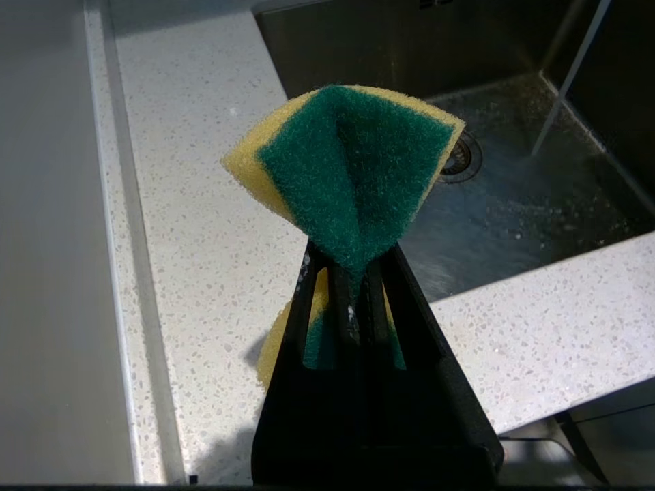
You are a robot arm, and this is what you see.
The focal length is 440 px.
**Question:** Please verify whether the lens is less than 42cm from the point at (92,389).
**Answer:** yep

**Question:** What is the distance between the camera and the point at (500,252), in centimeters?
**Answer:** Estimated at 62.6cm.

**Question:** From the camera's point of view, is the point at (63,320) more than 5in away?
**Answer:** yep

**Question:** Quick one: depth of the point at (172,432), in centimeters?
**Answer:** Somewhere near 27.9cm.

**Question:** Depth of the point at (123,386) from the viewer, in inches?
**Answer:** 10.1in, roughly.

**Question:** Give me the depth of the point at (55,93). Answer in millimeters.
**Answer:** Close to 287mm.

